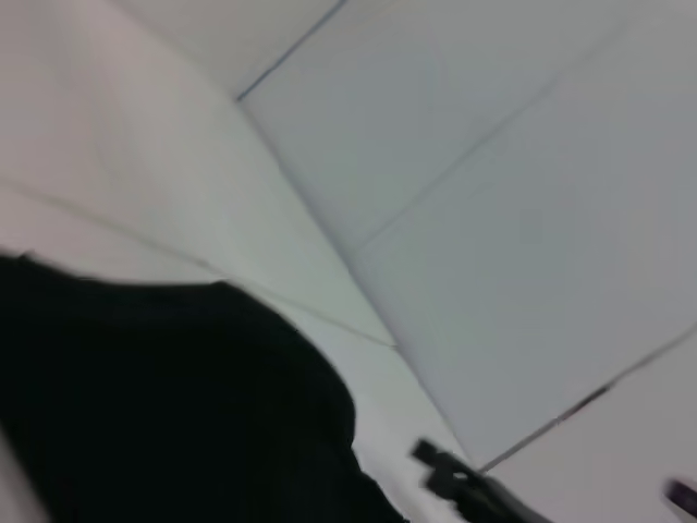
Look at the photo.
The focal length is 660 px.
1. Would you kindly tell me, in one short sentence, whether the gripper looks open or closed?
It seems to be open, though only blurry parts of it show at the lower right.
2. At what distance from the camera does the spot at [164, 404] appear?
36.1 cm
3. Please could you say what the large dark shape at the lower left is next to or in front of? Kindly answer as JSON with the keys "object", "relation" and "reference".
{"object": "large black shape", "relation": "in front of", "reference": "pale panelled surface"}
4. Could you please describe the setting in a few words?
Plain, pale panelled surfaces with thin seams
